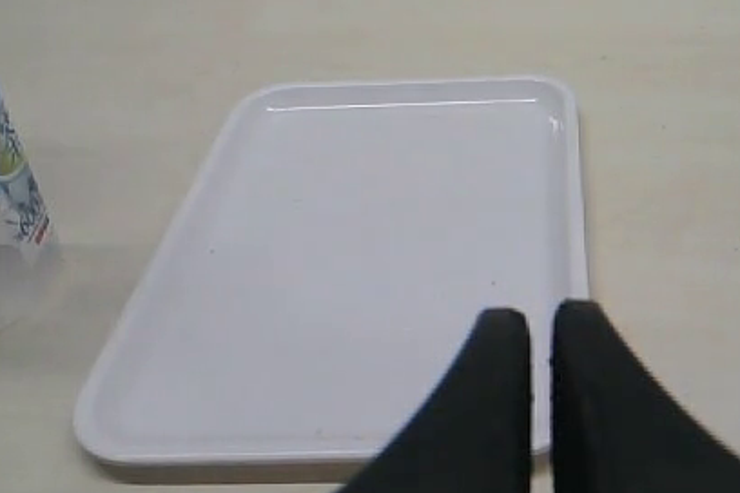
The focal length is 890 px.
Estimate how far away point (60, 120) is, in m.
0.52
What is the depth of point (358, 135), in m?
0.49
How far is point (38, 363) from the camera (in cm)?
36.6
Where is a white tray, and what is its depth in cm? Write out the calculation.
Location: (354, 216)
Edge pixels: (143, 279), (585, 265)
Size in the image = √((585 − 143)² + (279 − 265)²) = 442 px
Real size ≈ 19.5 cm
Distance from the camera = focal length × real size ÷ size in the image = 890 × 19.5 ÷ 442 = 39.3 cm
